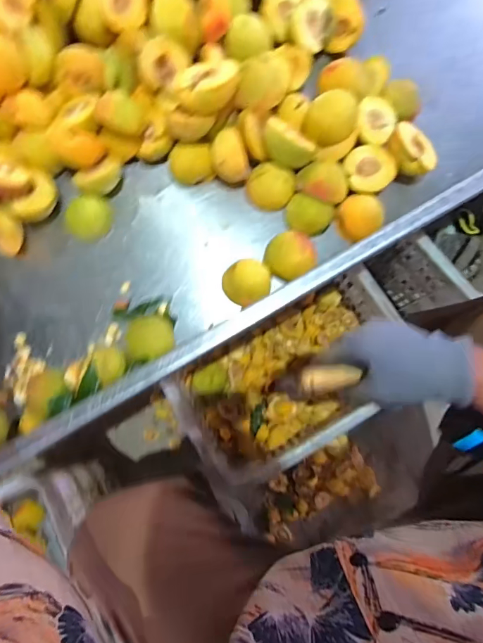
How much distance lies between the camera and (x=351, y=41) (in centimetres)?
53.3

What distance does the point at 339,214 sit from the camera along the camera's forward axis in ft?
1.605

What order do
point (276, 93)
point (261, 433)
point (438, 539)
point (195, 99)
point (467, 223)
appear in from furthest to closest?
point (467, 223), point (261, 433), point (276, 93), point (195, 99), point (438, 539)

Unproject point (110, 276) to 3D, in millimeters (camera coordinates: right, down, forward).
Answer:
(-163, -56, 499)

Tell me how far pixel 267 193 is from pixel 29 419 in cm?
38.3

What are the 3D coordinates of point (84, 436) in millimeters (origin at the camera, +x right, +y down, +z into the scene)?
(-338, 248, 858)

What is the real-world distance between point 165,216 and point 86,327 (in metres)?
0.174

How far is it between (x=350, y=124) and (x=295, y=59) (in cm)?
11.9

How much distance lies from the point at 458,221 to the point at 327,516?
64.7 cm

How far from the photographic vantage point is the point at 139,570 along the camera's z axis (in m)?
0.370

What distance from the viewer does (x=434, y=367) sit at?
0.343m

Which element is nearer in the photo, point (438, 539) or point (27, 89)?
point (438, 539)

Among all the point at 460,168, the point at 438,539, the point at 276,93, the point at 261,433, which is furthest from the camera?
the point at 261,433

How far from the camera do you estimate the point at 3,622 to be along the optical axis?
0.787 feet

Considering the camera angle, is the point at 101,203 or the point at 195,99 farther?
the point at 101,203

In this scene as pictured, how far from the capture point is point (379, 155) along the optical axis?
490 millimetres

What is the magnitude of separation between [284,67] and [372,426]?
0.666 metres

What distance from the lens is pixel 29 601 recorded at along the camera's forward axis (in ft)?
0.839

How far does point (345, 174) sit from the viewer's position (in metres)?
0.490

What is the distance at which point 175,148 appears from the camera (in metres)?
0.505

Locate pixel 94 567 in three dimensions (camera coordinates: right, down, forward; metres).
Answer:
(-0.139, 0.233, 0.377)

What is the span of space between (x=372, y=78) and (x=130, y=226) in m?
0.362

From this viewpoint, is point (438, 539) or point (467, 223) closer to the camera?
point (438, 539)
